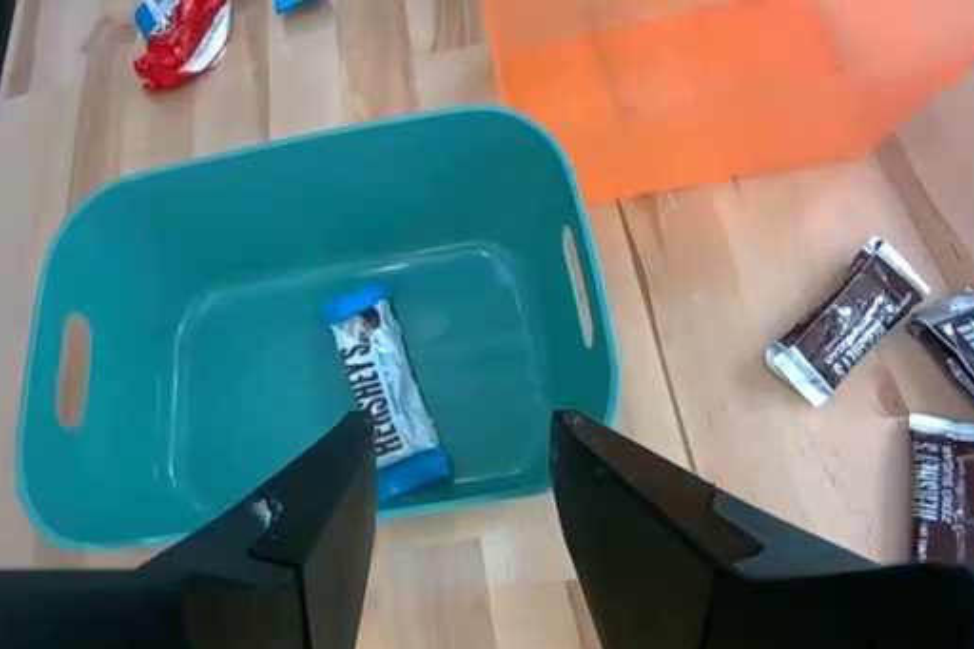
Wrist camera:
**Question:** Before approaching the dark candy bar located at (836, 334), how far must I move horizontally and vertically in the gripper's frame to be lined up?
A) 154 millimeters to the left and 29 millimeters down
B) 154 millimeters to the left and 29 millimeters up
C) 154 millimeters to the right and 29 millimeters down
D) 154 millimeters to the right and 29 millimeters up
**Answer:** C) 154 millimeters to the right and 29 millimeters down

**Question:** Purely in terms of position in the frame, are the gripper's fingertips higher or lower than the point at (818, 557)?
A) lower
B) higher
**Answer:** B) higher

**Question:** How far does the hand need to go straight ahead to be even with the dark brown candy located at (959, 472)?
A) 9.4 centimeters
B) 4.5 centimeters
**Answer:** A) 9.4 centimeters

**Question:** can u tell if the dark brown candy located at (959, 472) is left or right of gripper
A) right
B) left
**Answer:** A) right

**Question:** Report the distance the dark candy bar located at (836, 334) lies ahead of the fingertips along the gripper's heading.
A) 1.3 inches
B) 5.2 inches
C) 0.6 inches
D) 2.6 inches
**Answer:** B) 5.2 inches

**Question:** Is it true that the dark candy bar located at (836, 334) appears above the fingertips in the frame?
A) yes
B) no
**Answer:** A) yes

